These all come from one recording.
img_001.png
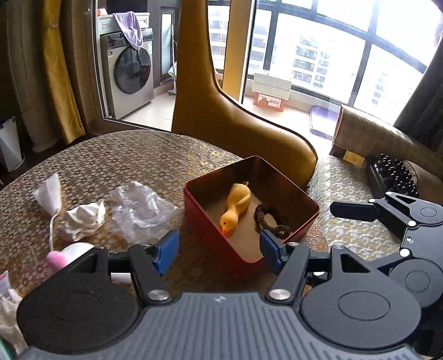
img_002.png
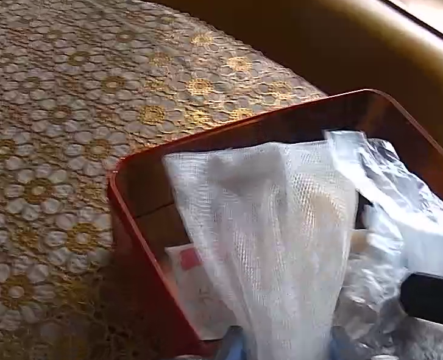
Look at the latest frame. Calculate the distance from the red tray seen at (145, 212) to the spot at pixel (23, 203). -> Roughly 3.1 inches.
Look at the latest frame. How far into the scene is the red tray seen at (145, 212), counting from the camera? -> Roughly 9.6 inches.
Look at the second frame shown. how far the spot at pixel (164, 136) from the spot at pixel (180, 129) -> Roughly 0.5 inches.
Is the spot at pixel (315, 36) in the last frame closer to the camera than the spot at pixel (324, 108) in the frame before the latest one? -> Yes.
